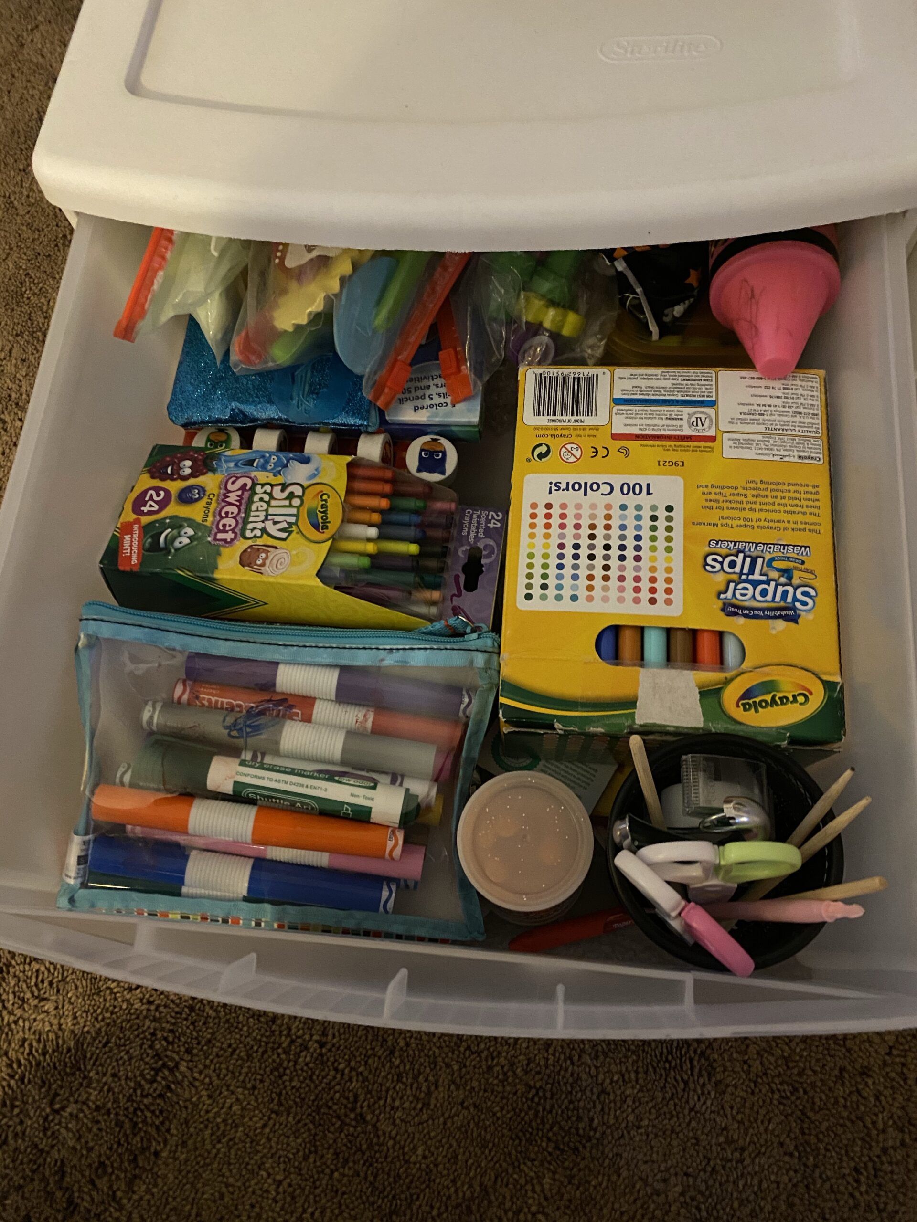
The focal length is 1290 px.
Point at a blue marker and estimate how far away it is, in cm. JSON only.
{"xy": [239, 875], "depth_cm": 54.9}
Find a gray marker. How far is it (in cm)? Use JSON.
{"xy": [295, 740], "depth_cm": 56.2}
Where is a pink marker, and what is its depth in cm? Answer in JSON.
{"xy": [296, 854], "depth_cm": 55.1}
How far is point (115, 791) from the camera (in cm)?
55.4
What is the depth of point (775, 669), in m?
0.513
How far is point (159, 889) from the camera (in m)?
0.553
